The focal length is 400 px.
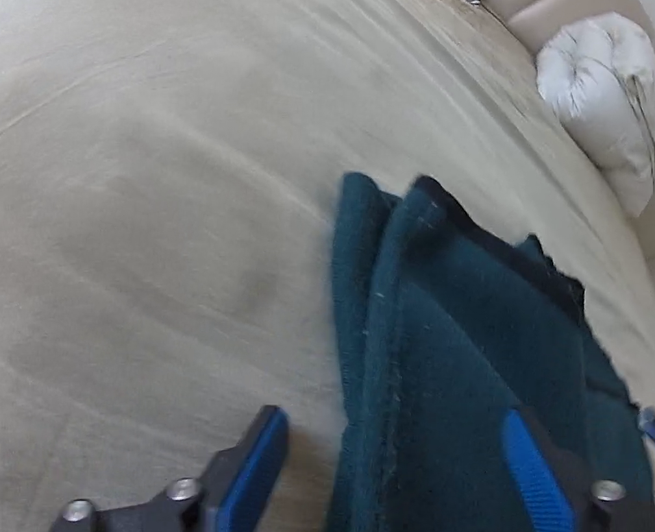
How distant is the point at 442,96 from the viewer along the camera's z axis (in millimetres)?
385

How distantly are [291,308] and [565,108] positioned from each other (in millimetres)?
1238

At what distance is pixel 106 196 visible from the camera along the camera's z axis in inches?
4.79

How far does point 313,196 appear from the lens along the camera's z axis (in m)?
0.188

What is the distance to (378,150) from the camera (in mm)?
245

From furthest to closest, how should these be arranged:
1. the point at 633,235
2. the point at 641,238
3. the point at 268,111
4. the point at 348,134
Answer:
the point at 641,238
the point at 633,235
the point at 348,134
the point at 268,111

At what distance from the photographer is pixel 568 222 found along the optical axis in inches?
21.13

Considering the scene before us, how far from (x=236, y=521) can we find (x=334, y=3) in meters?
0.393

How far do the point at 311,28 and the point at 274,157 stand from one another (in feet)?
0.514

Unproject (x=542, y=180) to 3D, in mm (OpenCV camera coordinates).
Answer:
(312, -134, 523)

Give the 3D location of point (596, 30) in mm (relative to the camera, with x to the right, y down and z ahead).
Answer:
(917, -909, 1025)

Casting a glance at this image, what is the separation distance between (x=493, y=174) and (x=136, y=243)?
1.153ft

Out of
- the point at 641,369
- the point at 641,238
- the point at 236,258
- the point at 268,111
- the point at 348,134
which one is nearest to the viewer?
the point at 236,258

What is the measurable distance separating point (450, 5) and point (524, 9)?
0.789 metres

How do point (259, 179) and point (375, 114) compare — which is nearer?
point (259, 179)

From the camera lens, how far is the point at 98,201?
0.119 m

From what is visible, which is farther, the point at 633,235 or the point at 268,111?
the point at 633,235

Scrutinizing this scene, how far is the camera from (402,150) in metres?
0.267

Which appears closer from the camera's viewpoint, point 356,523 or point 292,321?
point 356,523

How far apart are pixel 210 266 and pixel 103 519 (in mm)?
90

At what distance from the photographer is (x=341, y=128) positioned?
230mm

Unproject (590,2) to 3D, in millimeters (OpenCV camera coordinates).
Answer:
(1009, -1154, 1128)

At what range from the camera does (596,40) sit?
1004mm
